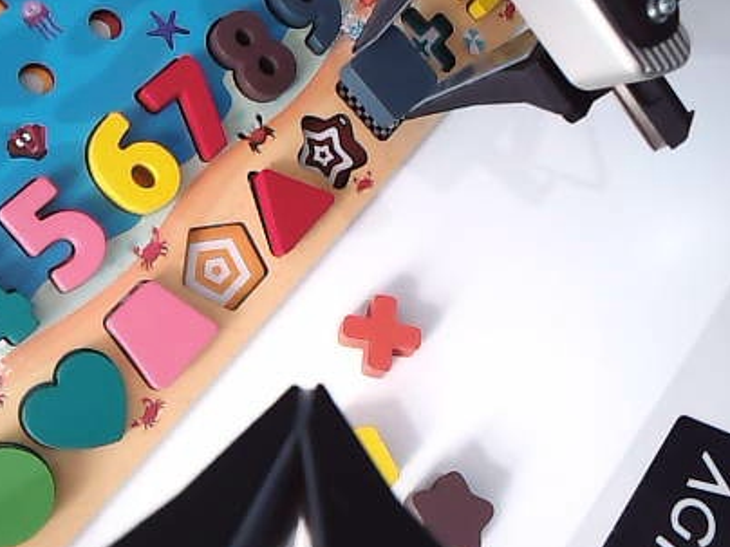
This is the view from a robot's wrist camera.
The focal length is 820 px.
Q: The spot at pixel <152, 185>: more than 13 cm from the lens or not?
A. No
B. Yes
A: B. Yes
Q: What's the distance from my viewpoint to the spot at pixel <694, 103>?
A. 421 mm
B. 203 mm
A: A. 421 mm
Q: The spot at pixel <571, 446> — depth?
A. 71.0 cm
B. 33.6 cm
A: B. 33.6 cm
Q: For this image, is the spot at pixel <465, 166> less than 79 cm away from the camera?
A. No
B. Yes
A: B. Yes
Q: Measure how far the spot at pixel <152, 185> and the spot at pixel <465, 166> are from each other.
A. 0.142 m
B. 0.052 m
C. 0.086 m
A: A. 0.142 m
